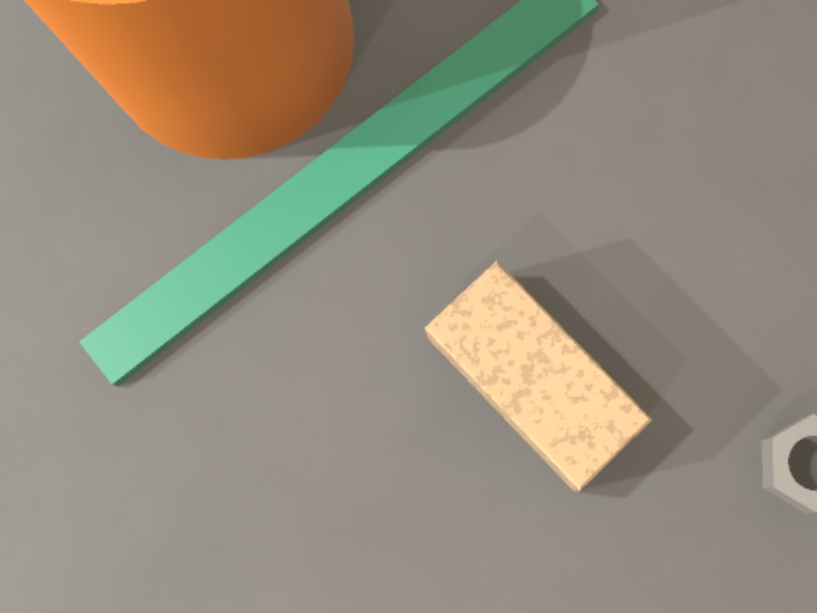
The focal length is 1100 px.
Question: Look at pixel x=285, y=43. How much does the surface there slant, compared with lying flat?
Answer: 90°

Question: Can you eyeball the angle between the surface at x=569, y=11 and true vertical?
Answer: 89°

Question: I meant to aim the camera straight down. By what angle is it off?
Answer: 11°

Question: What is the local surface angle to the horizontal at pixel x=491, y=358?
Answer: 0°

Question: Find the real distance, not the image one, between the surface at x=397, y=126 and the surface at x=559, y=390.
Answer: 4.0 inches

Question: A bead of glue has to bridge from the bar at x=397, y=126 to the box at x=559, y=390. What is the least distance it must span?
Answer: 1.9 inches

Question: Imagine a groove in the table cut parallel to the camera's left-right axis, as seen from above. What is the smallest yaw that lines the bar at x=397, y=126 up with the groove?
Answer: 39°

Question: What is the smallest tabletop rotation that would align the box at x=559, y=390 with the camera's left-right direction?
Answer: 47°

